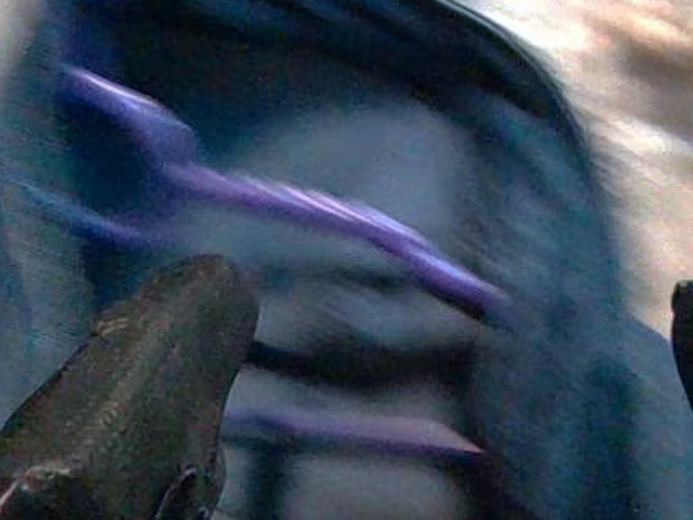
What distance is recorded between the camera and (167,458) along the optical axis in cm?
7.3

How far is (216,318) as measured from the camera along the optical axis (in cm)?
8.9

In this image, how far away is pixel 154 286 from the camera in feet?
0.283

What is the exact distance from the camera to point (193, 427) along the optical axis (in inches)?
3.12

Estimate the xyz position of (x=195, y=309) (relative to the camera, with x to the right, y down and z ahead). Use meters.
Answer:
(-0.018, 0.006, 0.083)

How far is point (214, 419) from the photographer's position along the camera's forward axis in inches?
3.44

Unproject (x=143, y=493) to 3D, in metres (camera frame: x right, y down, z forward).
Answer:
(-0.020, 0.023, 0.069)

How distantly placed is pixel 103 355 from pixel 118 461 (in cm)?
1.2

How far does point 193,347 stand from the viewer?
0.080 metres

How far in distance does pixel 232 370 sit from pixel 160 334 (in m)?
0.023

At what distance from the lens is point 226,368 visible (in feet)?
0.303

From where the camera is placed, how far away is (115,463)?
6.4 centimetres

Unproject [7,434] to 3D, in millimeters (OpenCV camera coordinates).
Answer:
(-31, 16, 65)

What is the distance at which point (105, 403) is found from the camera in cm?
6.7
